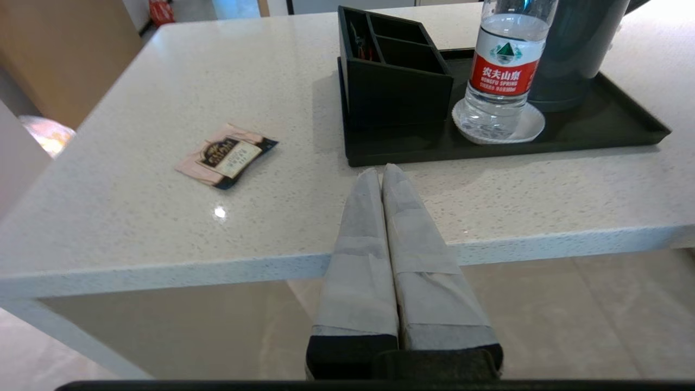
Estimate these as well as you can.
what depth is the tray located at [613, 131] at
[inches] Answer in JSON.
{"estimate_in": 16.1}
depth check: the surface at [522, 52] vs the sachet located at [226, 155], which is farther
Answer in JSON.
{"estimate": "sachet located at [226, 155]"}
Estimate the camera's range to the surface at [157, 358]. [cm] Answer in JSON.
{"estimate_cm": 53.5}
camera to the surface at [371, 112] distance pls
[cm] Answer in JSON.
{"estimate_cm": 41.3}
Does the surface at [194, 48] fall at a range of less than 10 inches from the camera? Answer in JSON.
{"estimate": false}
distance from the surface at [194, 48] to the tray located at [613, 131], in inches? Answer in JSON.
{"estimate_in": 25.8}
